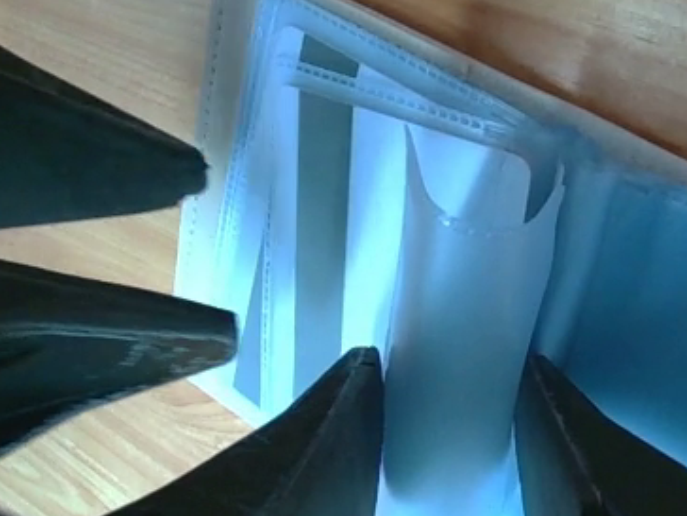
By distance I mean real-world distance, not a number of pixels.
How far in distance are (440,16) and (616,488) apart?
0.089 m

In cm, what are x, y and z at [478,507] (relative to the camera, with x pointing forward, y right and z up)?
(14.8, 2.5, -4.7)

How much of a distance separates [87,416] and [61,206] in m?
0.114

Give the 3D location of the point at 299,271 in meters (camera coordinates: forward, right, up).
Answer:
(0.167, -0.008, -0.003)

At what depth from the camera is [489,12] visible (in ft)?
0.435

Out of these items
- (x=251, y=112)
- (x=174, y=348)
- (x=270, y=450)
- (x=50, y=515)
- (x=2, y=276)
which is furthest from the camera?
(x=50, y=515)

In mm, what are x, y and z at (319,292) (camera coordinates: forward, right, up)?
(165, -4, -7)

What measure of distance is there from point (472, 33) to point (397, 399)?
0.065m

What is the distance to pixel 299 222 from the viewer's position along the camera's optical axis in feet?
0.537

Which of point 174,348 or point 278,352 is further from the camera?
point 278,352

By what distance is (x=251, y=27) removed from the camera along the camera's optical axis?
166 millimetres

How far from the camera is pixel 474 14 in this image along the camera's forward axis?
0.441 ft

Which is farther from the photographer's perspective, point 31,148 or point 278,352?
point 278,352

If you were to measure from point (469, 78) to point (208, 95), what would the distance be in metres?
0.066

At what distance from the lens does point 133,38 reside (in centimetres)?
19.0

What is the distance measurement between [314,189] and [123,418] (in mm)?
119

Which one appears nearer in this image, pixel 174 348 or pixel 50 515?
pixel 174 348

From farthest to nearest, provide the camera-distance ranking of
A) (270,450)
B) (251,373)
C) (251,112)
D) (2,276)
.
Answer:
(251,373) > (251,112) > (2,276) > (270,450)

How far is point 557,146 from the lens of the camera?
127mm

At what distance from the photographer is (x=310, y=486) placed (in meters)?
0.086

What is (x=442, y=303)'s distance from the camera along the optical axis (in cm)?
13.1

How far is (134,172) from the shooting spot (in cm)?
15.8
